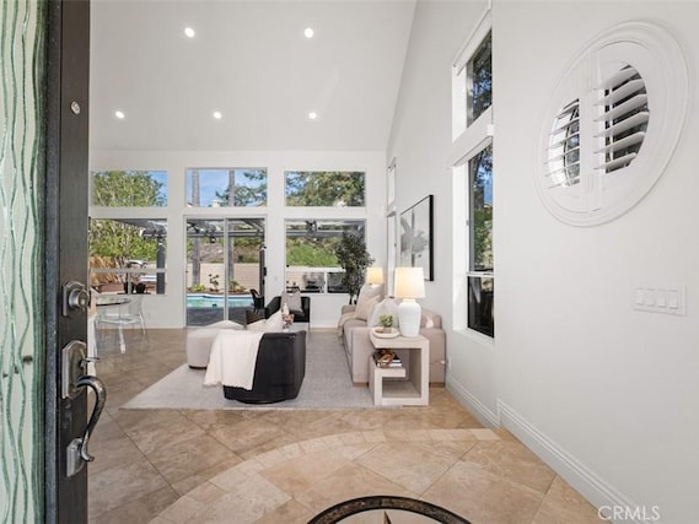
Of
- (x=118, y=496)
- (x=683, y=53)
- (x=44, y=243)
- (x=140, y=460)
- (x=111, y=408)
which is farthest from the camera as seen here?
(x=111, y=408)

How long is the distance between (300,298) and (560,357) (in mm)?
5115

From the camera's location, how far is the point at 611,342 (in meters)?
1.65

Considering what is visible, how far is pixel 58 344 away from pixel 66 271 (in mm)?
139

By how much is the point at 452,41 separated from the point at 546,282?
9.31 feet

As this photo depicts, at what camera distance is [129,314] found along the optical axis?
5.44 m

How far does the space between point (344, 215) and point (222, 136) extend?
111 inches

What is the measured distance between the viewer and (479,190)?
336 cm

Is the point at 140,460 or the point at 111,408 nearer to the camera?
the point at 140,460

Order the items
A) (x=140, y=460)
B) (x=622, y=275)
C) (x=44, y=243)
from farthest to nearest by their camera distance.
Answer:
(x=140, y=460), (x=622, y=275), (x=44, y=243)

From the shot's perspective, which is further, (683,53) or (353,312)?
(353,312)

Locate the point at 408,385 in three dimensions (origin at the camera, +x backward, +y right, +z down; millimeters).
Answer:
(-3675, 595, 1268)

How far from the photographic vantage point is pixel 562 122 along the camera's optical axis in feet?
6.58

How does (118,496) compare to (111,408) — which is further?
(111,408)

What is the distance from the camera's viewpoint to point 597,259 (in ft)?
5.68

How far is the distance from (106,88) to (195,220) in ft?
8.62

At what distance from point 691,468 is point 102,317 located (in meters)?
6.31

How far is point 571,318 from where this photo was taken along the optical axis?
190cm

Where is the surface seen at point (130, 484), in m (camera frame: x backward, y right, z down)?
(-2.10, -1.32, 1.34)

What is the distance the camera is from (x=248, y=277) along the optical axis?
723 centimetres

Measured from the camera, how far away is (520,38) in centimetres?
236

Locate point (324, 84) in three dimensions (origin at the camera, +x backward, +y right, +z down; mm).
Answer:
(-5983, -424, -2995)

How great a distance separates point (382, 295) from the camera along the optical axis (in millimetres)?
6023
